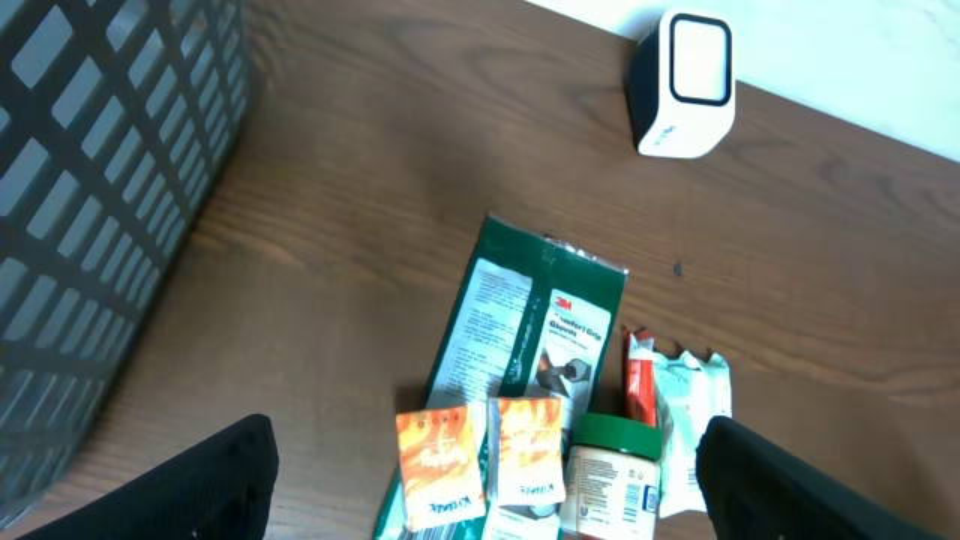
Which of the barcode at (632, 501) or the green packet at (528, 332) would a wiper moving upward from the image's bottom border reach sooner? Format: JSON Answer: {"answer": "the barcode"}
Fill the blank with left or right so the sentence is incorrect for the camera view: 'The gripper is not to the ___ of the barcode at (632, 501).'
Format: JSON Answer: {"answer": "left"}
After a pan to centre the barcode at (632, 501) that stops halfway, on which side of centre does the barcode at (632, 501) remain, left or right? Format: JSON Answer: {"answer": "right"}
